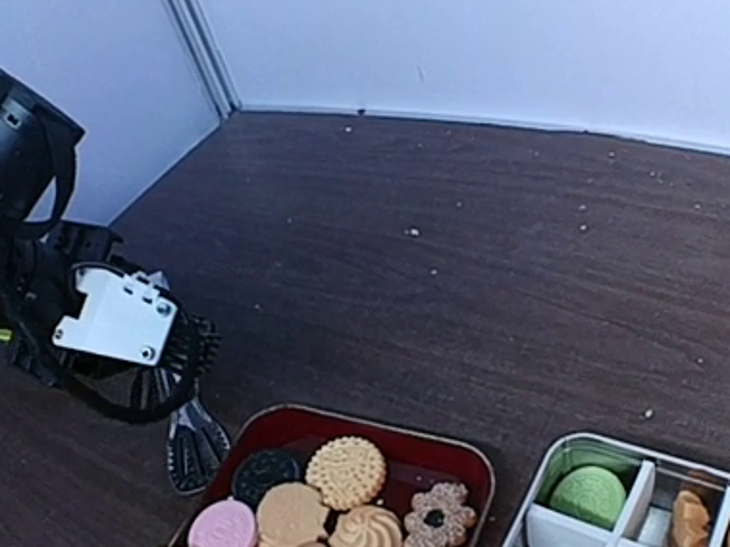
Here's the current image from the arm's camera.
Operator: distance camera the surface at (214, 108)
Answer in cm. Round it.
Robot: Approx. 86 centimetres.
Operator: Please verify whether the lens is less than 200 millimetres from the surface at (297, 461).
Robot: No.
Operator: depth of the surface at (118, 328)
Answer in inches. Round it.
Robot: Approx. 13 inches.
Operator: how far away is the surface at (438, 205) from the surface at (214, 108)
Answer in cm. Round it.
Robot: Approx. 44 centimetres.
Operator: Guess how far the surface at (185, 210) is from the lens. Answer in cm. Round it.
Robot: Approx. 67 centimetres.
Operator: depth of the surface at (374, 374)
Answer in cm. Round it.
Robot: Approx. 44 centimetres.
